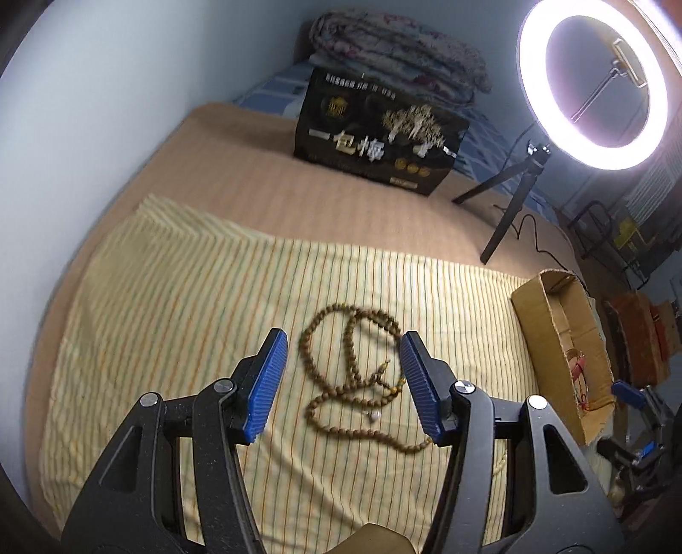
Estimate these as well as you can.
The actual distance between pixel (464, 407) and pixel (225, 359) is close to 19.3 cm.
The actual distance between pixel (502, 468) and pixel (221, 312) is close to 34.6 cm.
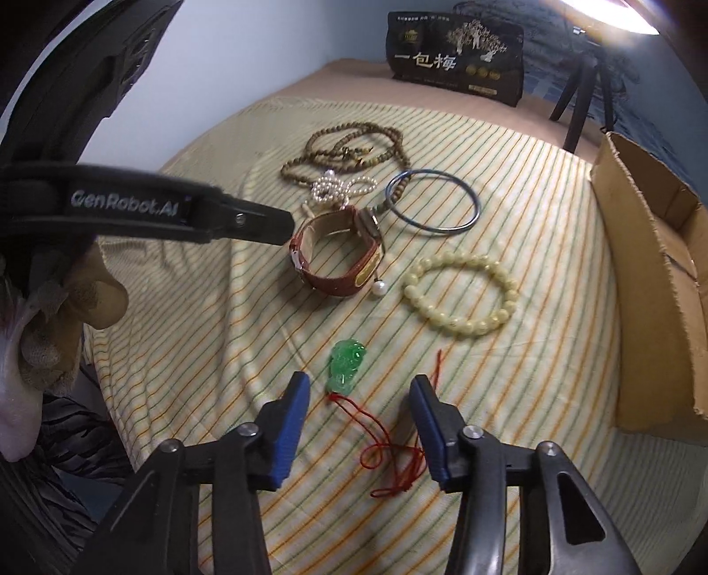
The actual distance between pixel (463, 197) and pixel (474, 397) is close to 14.5 cm.
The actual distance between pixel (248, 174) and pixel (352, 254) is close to 17.3 cm.
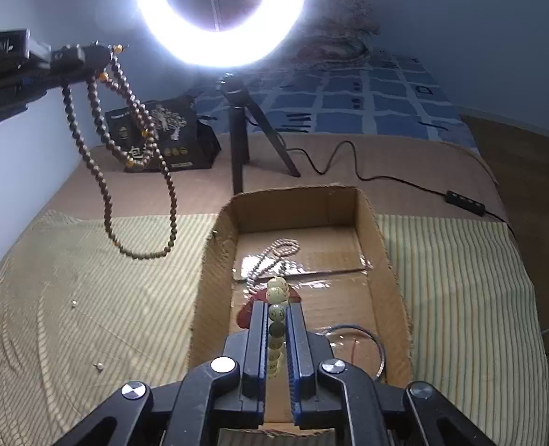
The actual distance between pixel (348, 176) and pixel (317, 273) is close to 21.1 cm.
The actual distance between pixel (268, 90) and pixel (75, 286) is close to 80.7 cm.
